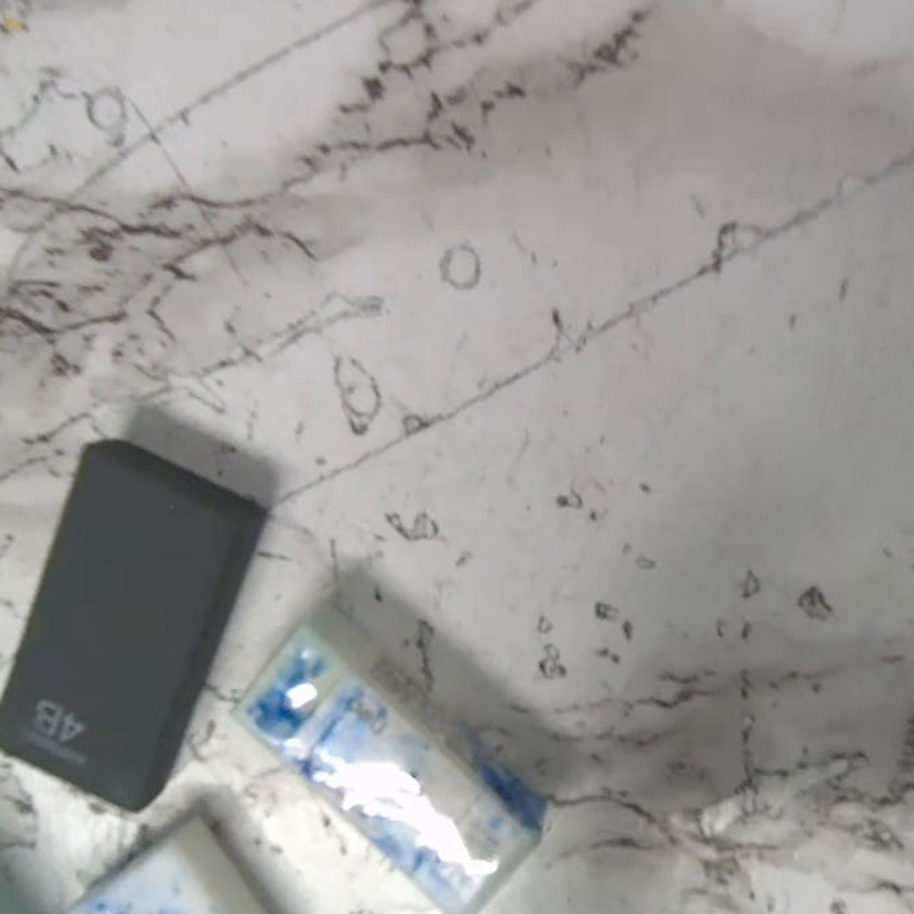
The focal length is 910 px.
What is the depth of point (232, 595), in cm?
13.2
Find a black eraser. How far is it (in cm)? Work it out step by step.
Position in the image: (149, 558)
Endpoints: (65, 781), (181, 467)
Apparent span = sqrt((181 - 65)^2 + (781 - 467)^2) = 335 px
Actual span: about 4.6 cm
Depth = focal length * actual span / apparent span = 910 * 4.6 / 335 = 12.5 cm
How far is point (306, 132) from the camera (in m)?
0.126
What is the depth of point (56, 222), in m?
0.130
